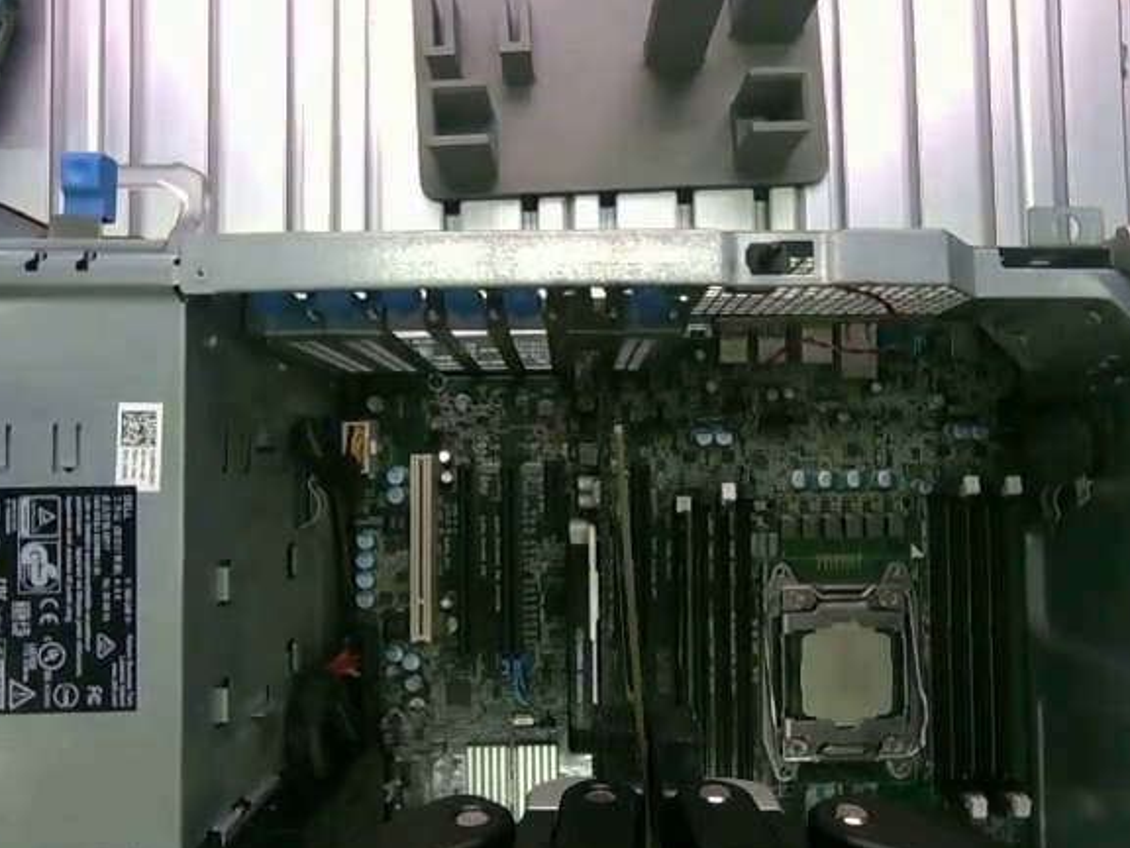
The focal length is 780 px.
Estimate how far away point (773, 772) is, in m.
0.367
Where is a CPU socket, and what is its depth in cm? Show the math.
Pixel: (846, 672)
Endpoints: (843, 586), (846, 761)
Apparent span = √((846 - 843)² + (761 - 586)²) = 175 px
Actual span ≈ 8.2 cm
Depth = focal length × actual span / apparent span = 780 × 8.2 / 175 = 36.5 cm
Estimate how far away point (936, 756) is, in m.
0.369
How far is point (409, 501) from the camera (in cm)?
36.6
